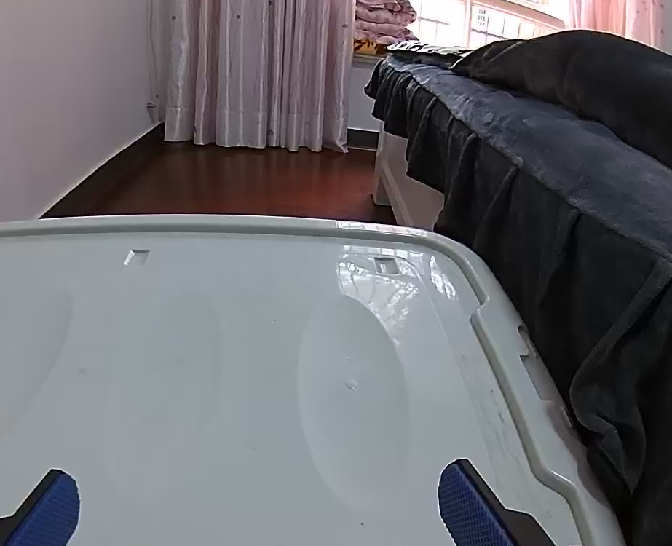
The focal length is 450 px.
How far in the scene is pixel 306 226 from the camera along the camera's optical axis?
449 millimetres

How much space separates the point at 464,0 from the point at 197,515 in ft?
9.45

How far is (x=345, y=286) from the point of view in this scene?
1.234 ft

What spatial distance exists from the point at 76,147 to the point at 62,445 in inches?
51.18

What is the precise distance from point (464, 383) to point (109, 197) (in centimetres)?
147.7

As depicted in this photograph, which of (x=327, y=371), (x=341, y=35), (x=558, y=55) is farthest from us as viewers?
(x=341, y=35)

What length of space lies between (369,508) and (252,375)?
4.55 inches

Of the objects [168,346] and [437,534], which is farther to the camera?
[168,346]

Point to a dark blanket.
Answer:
(655, 279)

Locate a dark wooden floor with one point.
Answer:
[240, 177]

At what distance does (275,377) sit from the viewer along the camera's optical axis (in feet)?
0.91

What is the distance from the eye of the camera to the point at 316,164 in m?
1.86

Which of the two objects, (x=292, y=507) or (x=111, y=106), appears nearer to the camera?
(x=292, y=507)

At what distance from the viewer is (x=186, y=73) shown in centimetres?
175.0

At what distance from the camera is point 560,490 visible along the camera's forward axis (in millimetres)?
220

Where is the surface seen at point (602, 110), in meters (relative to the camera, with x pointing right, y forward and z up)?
(0.372, 0.510, 0.236)

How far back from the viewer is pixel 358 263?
16.21 inches

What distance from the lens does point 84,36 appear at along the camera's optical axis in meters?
1.12

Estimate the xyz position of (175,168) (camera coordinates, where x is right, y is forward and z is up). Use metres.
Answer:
(-0.625, 1.696, 0.438)
